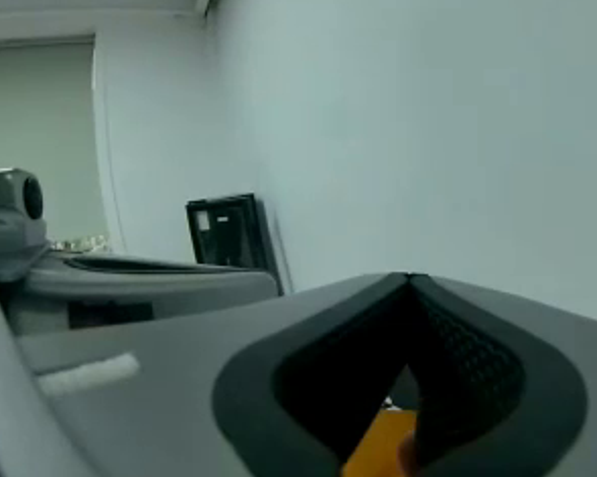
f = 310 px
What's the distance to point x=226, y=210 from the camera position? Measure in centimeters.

182.9

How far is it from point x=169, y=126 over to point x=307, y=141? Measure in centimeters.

183.5

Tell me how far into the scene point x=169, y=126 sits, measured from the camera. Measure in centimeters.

254.0

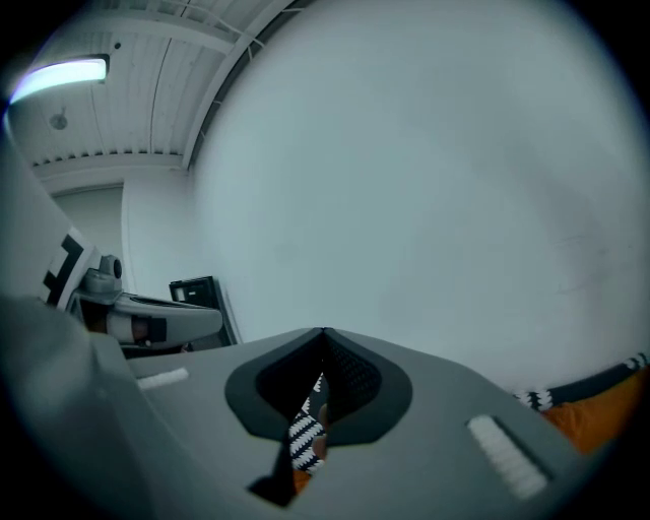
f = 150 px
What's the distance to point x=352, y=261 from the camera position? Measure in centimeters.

39.6

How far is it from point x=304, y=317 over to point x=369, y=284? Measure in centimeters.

31.3

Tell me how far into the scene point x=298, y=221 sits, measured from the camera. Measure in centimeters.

49.8

